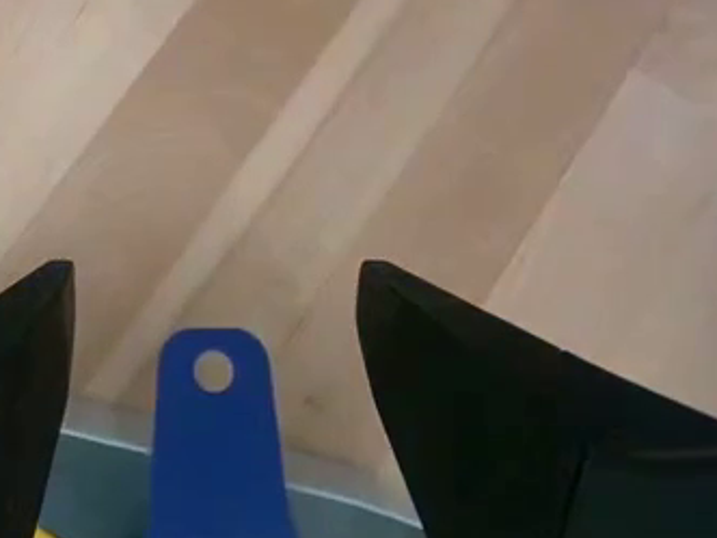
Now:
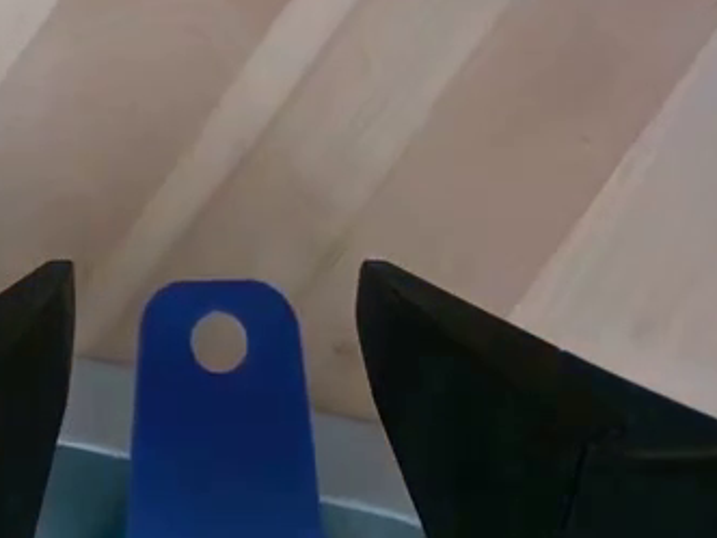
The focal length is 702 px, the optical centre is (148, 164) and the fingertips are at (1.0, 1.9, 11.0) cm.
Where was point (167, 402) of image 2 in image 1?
[178, 415]
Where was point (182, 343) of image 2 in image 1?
[186, 371]
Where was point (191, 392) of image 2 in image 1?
[195, 408]
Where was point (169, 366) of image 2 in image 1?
[178, 388]
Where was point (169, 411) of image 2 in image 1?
[180, 422]
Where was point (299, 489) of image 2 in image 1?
[270, 481]
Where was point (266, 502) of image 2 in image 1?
[249, 487]
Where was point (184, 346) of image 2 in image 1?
[188, 373]
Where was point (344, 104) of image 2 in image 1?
[305, 211]
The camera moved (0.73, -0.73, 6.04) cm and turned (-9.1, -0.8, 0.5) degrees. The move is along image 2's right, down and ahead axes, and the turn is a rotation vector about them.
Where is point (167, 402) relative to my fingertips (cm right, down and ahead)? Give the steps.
Same point in image 1: (178, 415)
Lens distortion: small
Without the rotation = (178, 415) rotated by (9.1, 0.8, -0.5) degrees = (188, 295)
Disparity in y = 295 - 402 = -107 px
Pixels from centre = 295 - 164 = 131 px
Depth = (focal length * move down - pixels from centre * move ahead) / disparity = (702 * (-0.73) - 131 * 6.04) / (-107) = (-512.46 - 791.24) / (-107) = -1303.7 / (-107) = 12.2 cm
Right of the camera = (x - centre x) * depth / focal length = (167 - 148) * 12.2 / 702 = 0.3 cm
Down from the camera = (y - centre y) * depth / focal length = (402 - 164) * 12.2 / 702 = 4.1 cm
Offset = (right, down, depth) - fingertips = (0.3, 4.1, 12.2) - (1.0, 1.9, 11.0) = (-0.7, 2.2, 1.2) cm
Would the fingertips close on that exact spot? no
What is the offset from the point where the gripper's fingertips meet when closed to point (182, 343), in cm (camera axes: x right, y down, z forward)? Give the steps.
Same point in image 1: (186, 371)
Lens distortion: small
Without the rotation = (186, 371) rotated by (9.1, 0.8, -0.5) degrees = (196, 254)
Disparity in y = 254 - 343 = -89 px
Pixels from centre = 254 - 164 = 90 px
Depth = (focal length * move down - pixels from centre * move ahead) / disparity = (702 * (-0.73) - 90 * 6.04) / (-89) = (-512.46 - 543.6) / (-89) = -1056.06 / (-89) = 11.9 cm
Right of the camera = (x - centre x) * depth / focal length = (182 - 148) * 11.9 / 702 = 0.6 cm
Down from the camera = (y - centre y) * depth / focal length = (343 - 164) * 11.9 / 702 = 3.0 cm
Offset = (right, down, depth) - fingertips = (0.6, 3.0, 11.9) - (1.0, 1.9, 11.0) = (-0.4, 1.1, 0.9) cm
Would the fingertips close on that exact spot? maybe
